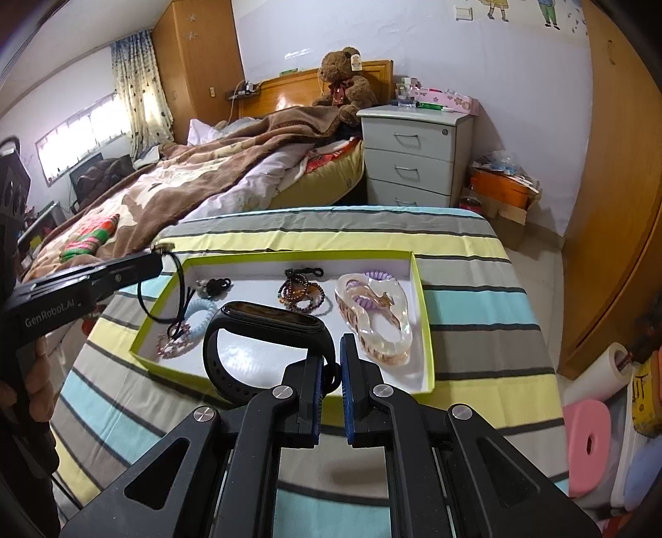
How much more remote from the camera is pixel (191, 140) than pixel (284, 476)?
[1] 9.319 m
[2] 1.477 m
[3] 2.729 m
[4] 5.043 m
[2] 1.477 m
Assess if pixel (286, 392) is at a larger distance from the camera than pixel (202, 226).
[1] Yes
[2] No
[2] No
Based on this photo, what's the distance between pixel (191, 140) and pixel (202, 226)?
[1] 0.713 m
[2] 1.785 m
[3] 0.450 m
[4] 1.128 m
[2] 1.785 m
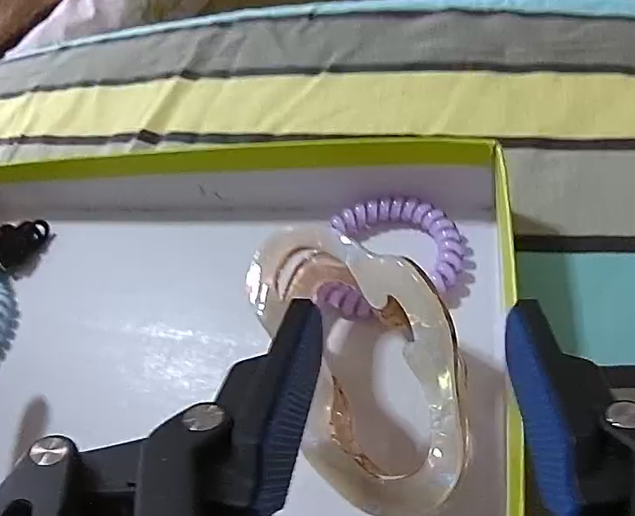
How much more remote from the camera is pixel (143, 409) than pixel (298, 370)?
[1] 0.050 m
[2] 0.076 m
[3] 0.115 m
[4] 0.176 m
[2] 0.076 m
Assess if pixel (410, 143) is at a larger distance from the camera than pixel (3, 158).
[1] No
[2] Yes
[1] No
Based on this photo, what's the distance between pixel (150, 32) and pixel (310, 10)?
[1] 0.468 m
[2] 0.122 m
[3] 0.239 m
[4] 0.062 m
[2] 0.122 m
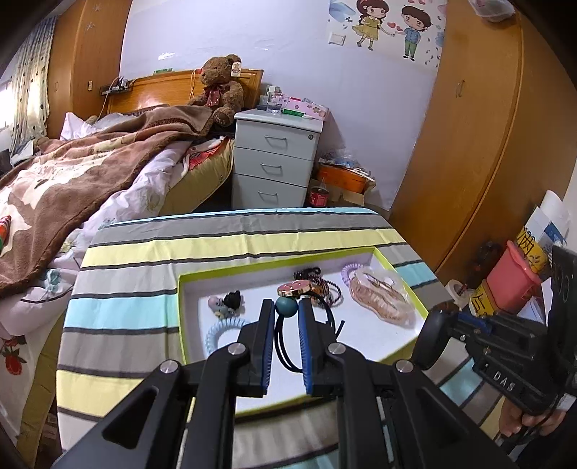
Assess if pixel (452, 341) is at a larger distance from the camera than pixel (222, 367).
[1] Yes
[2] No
[1] Yes
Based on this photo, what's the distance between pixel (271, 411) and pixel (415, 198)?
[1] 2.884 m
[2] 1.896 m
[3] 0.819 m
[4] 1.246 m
[4] 1.246 m
